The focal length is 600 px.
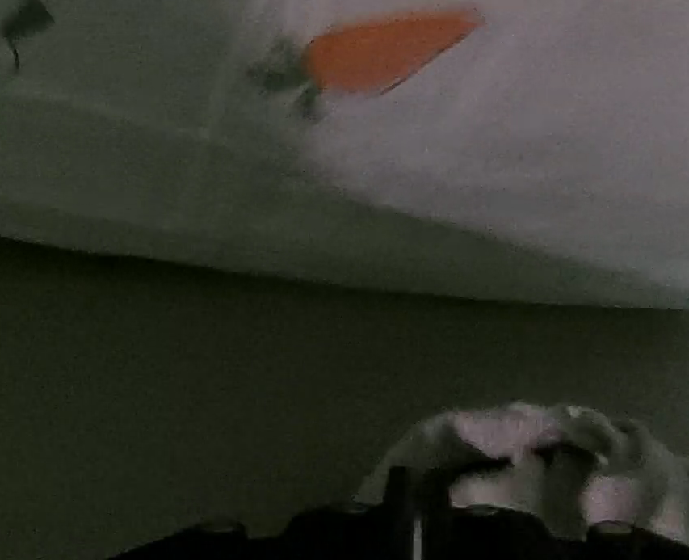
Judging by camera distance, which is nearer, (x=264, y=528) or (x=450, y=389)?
(x=264, y=528)

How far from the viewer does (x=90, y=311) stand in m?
0.288

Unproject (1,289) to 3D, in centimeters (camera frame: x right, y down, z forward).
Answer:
(-18.6, 0.1, 28.9)

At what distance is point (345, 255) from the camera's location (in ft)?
0.953

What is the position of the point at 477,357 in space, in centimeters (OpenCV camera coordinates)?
(6.7, 3.9, 29.7)

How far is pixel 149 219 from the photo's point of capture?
269mm

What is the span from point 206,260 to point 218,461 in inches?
4.03

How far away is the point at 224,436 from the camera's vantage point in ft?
0.818

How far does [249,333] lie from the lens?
0.293m

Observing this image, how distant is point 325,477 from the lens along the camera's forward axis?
0.240m

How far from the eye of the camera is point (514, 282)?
0.307 metres

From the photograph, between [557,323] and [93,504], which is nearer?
[93,504]

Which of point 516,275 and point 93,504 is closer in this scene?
point 93,504

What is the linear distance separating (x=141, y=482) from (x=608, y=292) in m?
0.259

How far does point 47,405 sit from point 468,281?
0.702ft

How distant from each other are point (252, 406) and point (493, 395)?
114mm

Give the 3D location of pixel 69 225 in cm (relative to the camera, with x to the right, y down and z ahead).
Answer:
(-13.3, -2.8, 27.0)

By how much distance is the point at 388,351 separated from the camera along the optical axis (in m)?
0.295

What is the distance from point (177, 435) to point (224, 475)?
2.8cm

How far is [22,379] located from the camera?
9.98 inches
